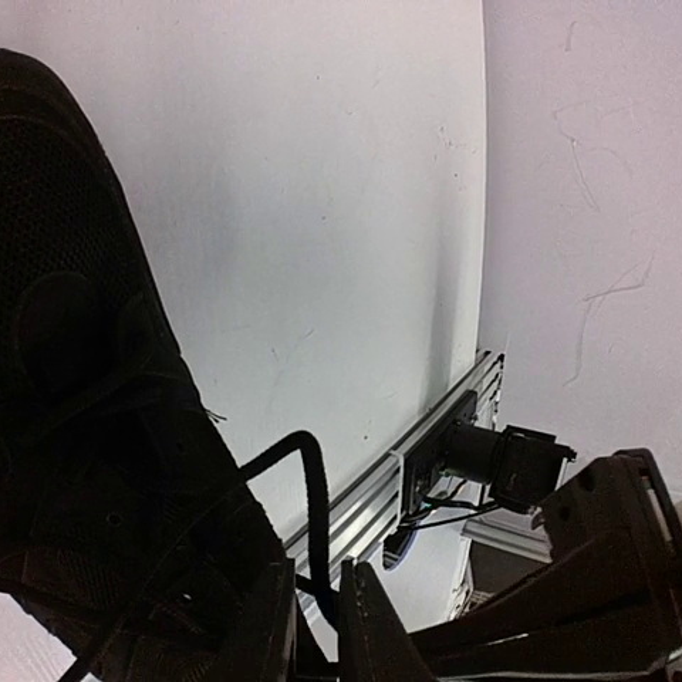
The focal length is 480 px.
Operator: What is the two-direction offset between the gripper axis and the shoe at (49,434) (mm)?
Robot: Move 66mm to the left and 22mm up.
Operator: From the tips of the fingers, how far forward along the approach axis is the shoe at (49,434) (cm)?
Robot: Approximately 1.8cm.
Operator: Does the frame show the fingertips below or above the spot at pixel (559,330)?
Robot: In the frame, the fingertips are below the spot at pixel (559,330).
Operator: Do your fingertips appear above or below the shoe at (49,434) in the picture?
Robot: The fingertips appear below the shoe at (49,434) in the picture.
